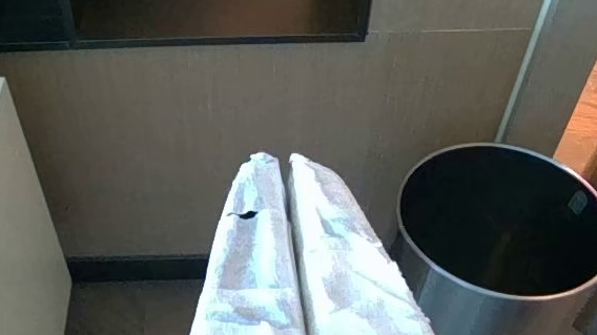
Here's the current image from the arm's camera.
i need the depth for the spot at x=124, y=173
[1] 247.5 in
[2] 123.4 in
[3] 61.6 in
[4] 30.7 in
4
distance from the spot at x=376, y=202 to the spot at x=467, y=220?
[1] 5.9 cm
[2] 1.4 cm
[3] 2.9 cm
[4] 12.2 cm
4
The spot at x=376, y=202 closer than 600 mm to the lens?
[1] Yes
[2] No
2
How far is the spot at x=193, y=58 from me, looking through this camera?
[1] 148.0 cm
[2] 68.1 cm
2
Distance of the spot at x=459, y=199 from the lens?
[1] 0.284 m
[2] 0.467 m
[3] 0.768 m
3
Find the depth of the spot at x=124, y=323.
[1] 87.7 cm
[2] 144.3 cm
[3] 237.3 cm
1
